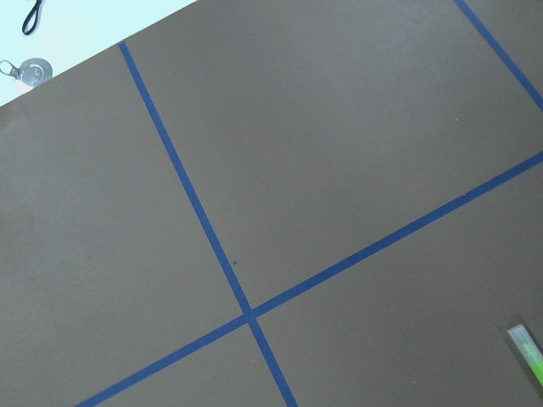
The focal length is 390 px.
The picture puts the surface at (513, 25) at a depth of 476 millimetres.
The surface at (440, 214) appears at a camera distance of 433 millimetres.
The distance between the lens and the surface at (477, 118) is 454 millimetres.
